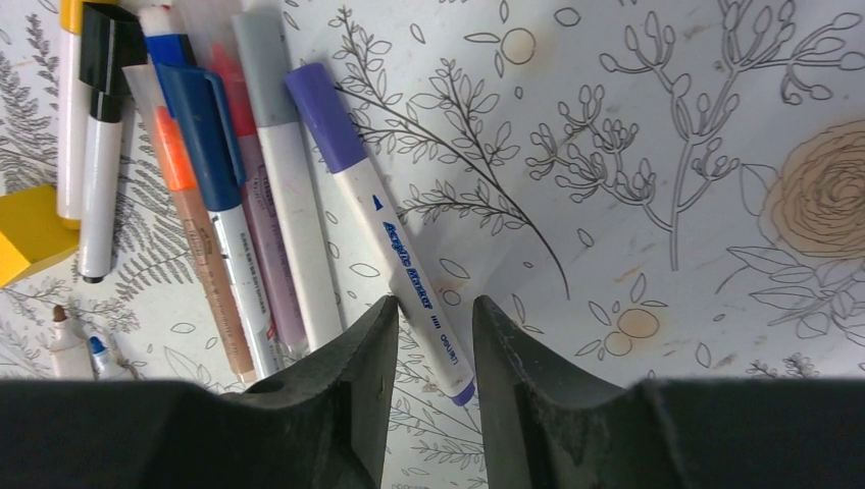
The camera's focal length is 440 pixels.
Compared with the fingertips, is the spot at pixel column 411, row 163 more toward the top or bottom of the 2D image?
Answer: top
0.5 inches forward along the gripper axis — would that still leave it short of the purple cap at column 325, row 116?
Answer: yes
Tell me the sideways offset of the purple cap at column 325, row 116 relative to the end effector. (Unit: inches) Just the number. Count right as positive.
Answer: -1.2
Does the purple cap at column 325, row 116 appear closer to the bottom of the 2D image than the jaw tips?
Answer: no
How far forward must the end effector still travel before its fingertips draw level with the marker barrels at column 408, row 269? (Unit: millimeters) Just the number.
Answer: 8
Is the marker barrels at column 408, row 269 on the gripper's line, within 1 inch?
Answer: yes
